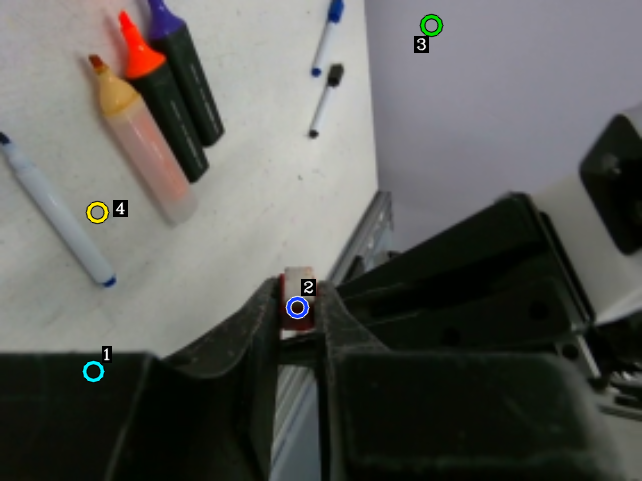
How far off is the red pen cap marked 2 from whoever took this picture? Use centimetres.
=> 12.5
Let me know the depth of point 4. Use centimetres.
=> 20.7
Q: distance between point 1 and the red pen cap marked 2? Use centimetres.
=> 9.3
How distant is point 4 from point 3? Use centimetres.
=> 54.7
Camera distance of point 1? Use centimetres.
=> 3.4
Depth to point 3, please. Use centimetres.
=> 56.4
